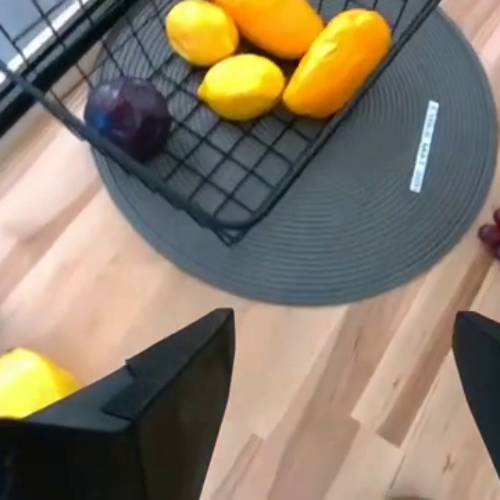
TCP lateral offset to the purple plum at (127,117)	Left 14.8 centimetres
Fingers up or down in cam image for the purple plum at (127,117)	Up
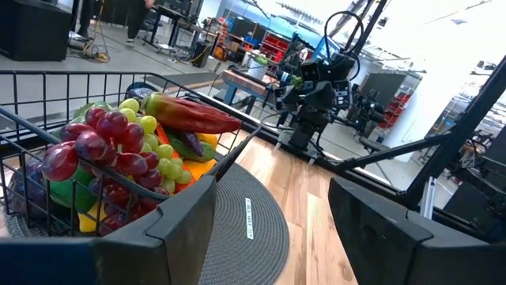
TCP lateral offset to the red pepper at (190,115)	Left 9.6 centimetres
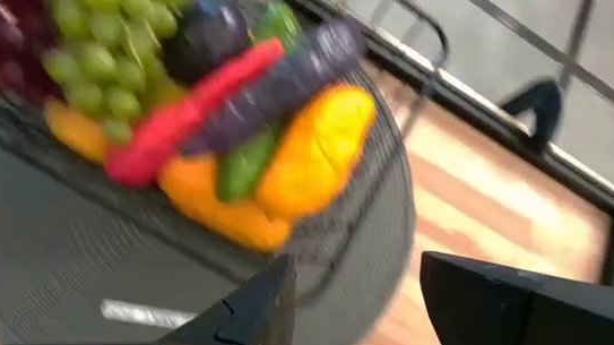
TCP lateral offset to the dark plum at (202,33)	Left 9.0 centimetres
